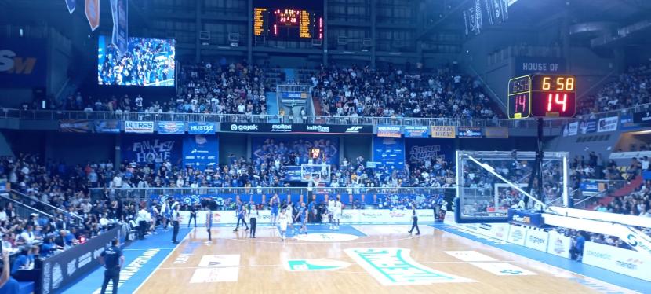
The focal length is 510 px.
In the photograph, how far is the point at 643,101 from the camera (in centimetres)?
3131

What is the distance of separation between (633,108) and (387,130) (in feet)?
50.6

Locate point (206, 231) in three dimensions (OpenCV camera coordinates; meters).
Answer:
(-6.14, 4.36, 26.34)

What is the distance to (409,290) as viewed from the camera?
1352 cm

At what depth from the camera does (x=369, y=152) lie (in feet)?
130

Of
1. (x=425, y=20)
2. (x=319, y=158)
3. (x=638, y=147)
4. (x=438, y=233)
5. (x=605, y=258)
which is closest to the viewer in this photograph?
(x=605, y=258)

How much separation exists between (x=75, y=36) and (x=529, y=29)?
36432mm

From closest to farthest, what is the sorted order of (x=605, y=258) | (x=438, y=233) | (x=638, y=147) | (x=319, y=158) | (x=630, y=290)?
1. (x=630, y=290)
2. (x=605, y=258)
3. (x=438, y=233)
4. (x=638, y=147)
5. (x=319, y=158)

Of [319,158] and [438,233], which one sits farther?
[319,158]

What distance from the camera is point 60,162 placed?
3475 centimetres

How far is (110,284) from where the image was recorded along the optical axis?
14.2 meters

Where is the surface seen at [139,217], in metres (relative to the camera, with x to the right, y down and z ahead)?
(-8.44, 3.18, 23.09)

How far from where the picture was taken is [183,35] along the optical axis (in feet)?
151

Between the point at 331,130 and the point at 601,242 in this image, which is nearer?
the point at 601,242

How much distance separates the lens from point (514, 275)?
15.4 metres

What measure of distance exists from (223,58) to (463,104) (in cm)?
2078

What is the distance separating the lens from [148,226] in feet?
82.1

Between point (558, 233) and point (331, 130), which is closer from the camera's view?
point (558, 233)

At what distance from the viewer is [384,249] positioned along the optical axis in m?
20.2

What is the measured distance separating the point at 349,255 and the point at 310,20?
86.3 feet

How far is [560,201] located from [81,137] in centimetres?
3114

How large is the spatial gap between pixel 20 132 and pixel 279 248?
23.1 metres

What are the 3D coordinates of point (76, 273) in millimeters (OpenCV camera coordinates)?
(-7080, 3579, 14492)
